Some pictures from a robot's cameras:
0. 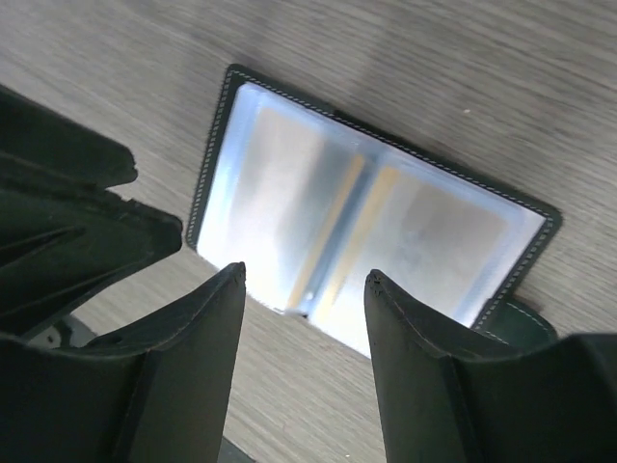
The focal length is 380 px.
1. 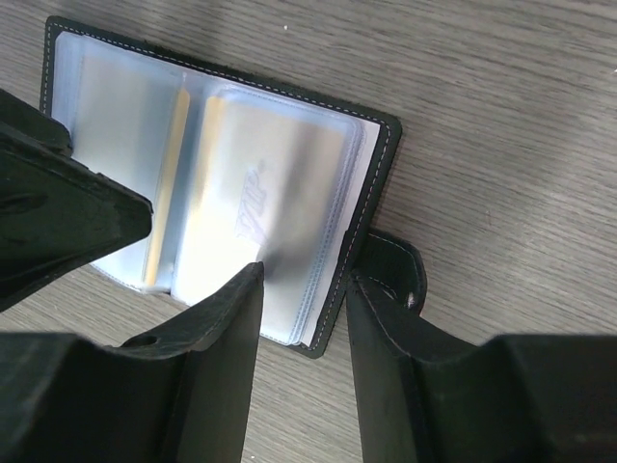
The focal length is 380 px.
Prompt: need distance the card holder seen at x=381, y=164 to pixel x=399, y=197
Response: 15 mm.

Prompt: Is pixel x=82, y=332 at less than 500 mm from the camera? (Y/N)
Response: Y.

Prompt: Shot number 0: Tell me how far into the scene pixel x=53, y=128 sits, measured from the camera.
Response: 137 mm.

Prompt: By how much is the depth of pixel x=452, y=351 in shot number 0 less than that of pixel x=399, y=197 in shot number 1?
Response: 69 mm.

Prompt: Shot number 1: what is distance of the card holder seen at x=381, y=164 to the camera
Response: 133 mm.

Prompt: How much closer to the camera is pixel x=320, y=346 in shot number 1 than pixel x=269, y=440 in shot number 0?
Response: 84 mm.

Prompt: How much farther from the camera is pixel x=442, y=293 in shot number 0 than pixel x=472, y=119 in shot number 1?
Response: 36 mm.

